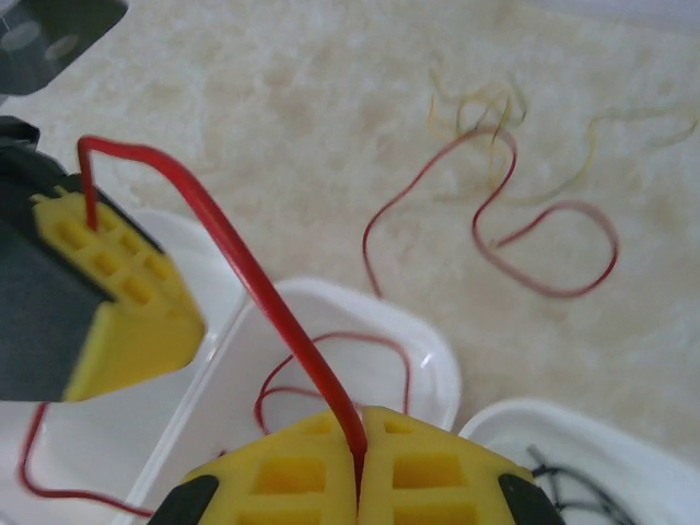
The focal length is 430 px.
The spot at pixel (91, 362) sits 120 millimetres from the camera.
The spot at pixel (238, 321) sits 312 millimetres from the camera.
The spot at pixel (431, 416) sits 313 millimetres from the camera.
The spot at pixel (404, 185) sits 412 millimetres from the camera.
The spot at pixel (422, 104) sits 448 millimetres from the camera.
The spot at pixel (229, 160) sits 461 millimetres from the camera.
